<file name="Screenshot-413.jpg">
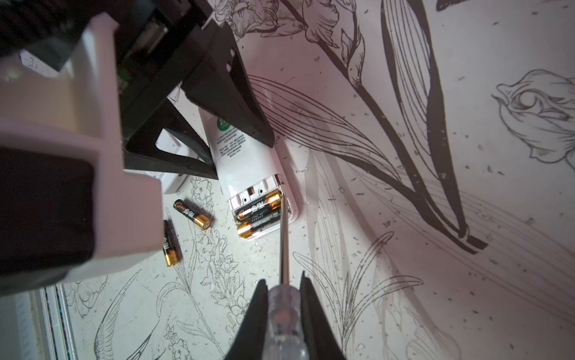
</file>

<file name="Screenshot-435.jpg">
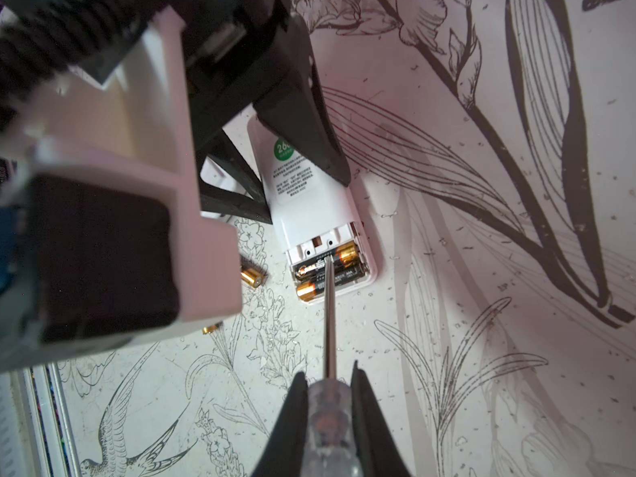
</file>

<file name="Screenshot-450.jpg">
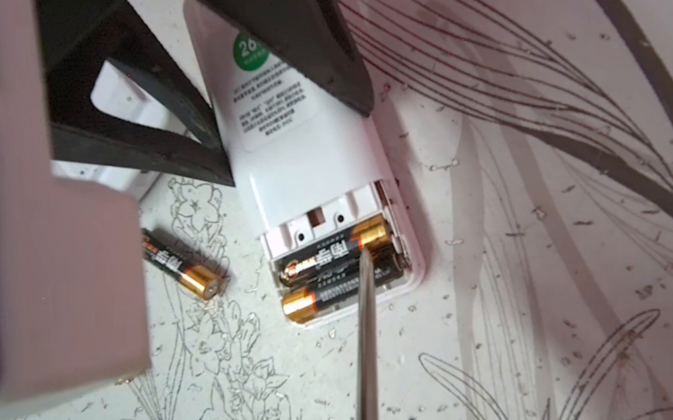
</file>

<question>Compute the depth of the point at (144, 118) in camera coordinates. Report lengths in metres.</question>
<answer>0.186</answer>
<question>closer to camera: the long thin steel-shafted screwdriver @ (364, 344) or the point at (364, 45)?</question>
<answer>long thin steel-shafted screwdriver @ (364, 344)</answer>
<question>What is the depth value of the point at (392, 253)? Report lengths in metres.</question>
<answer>0.146</answer>
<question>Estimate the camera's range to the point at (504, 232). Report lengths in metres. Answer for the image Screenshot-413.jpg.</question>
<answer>0.113</answer>
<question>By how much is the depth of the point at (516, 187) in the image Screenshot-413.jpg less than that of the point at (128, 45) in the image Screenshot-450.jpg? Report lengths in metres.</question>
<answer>0.048</answer>
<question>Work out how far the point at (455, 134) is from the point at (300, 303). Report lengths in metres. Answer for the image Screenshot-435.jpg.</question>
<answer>0.136</answer>
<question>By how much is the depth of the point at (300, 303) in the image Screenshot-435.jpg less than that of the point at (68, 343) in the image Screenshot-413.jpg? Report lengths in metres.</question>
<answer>0.079</answer>
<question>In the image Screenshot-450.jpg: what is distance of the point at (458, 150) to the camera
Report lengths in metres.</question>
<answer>0.151</answer>
